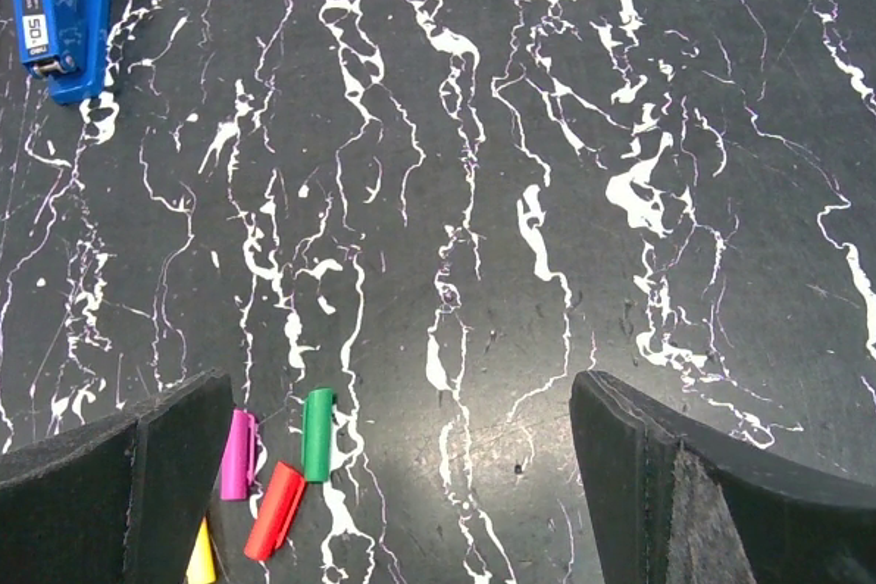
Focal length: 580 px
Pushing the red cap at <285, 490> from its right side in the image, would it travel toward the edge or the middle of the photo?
the edge
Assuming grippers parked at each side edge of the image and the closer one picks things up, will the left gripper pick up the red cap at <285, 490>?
yes
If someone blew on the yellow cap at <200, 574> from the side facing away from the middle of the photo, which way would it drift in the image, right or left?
right
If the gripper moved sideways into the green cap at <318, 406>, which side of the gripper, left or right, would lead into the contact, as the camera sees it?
left
